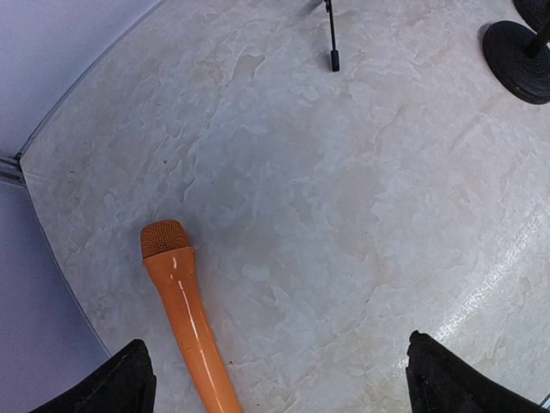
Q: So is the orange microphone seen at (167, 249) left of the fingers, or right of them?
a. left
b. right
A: a
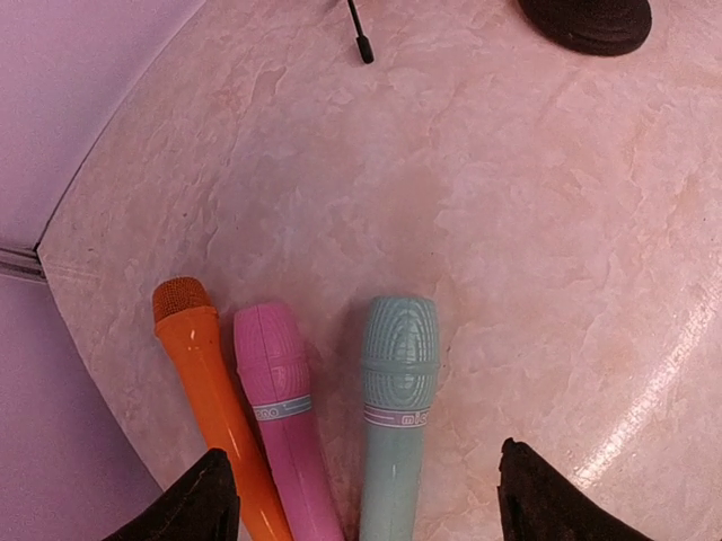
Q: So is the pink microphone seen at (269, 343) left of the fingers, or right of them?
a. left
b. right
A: a
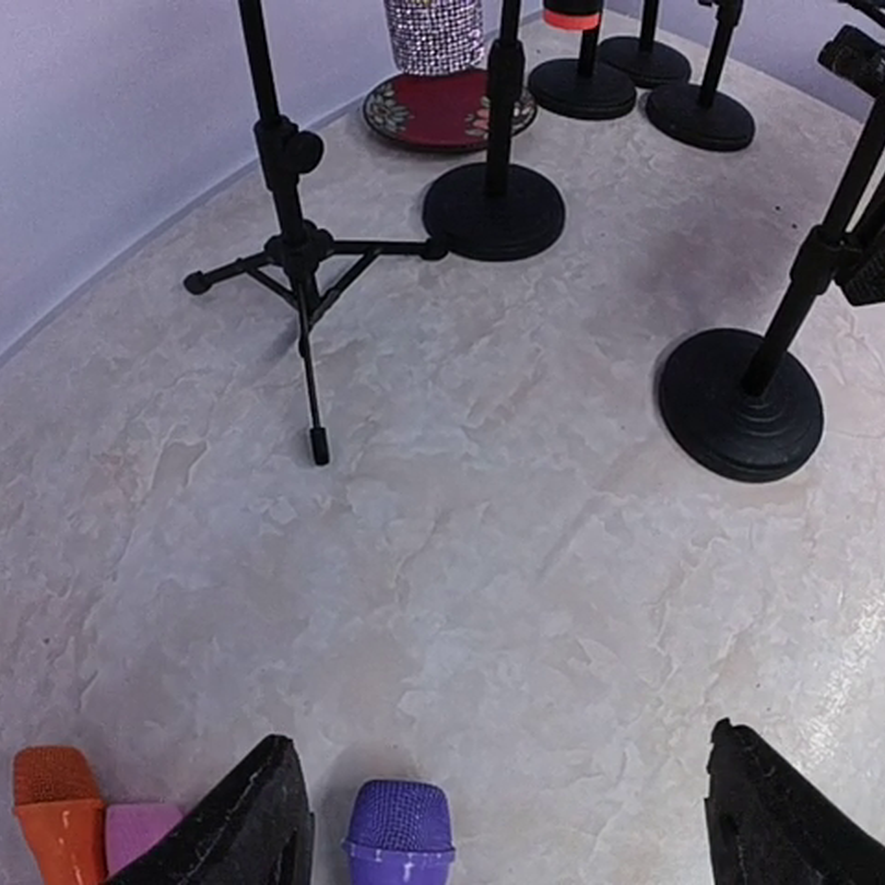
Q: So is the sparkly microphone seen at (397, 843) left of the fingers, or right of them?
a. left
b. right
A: a
